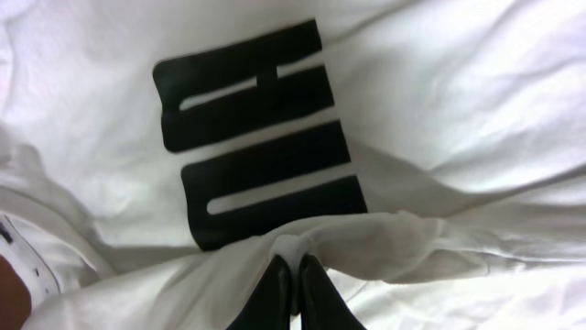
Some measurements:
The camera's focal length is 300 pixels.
distance from camera to the spot at (x=569, y=89): 12.5 centimeters
measured distance the spot at (x=276, y=304) to the spot at (x=565, y=89): 14.8 centimeters
depth at the spot at (x=276, y=304): 6.4 centimeters
distance the spot at (x=109, y=114) to the spot at (x=47, y=177): 4.8 centimeters
the spot at (x=465, y=288) or the spot at (x=47, y=177) in front: the spot at (x=465, y=288)
the spot at (x=565, y=89) depth value: 12.6 centimeters
